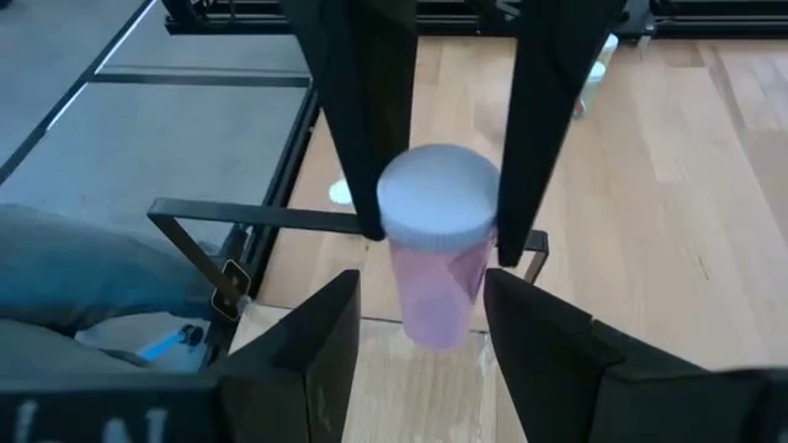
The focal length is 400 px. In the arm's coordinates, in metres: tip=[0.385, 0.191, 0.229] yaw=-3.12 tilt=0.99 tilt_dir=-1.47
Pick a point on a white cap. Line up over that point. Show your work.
White cap: pixel (434, 239)
Spot straight below the gripper: (429, 287)
Gap right in the picture ≈ 0.002 m
Gap up in the picture ≈ -0.005 m, ignoring height (the point only appears above the landing spot because of the viewpoint)
Picture right, in the arm's axes = (cos(yaw), sin(yaw)) = (cos(-3.12), sin(-3.12)) = (-1.000, -0.022)
Picture up, in the arm's axes = (-sin(yaw), cos(yaw)) = (0.022, -1.000)
Move = gap right * picture right + gap up * picture up = 0.002 * (-1.000, -0.022) + (-0.005) * (0.022, -1.000) = (-0.002, 0.005) m
Target = tip + move = (0.385, 0.191) + (-0.002, 0.005) = (0.383, 0.196) m
Distance to move = sqrt((-0.002)^2 + 0.005^2) = 0.005 m
Lined up before the move (within 0.02 m)? 0.005 < 0.02, so yes
